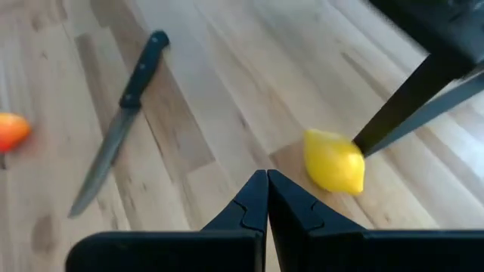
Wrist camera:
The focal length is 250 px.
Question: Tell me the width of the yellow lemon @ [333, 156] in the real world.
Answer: Roughly 0.044 m

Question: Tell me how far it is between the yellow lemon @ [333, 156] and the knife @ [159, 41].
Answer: Roughly 0.228 m

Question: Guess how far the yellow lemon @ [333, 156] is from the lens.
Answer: Roughly 0.183 m

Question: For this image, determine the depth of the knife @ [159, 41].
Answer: Roughly 0.280 m

